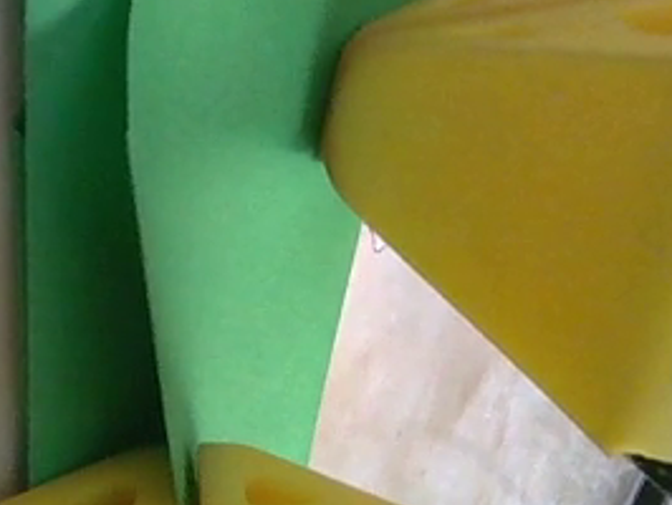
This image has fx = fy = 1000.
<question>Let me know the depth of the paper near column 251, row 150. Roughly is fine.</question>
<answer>90 millimeters</answer>
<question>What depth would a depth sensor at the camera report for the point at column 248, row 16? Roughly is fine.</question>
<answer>84 millimeters</answer>
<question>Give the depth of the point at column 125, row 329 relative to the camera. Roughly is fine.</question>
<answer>87 millimeters</answer>
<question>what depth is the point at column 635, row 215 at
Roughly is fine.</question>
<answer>78 millimeters</answer>
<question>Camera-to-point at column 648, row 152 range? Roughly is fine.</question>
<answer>76 millimeters</answer>
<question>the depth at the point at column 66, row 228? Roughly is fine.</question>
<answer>77 millimeters</answer>
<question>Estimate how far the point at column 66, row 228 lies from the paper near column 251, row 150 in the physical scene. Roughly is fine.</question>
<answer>20 millimeters</answer>
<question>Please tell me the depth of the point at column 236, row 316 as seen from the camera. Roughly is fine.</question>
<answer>96 millimeters</answer>
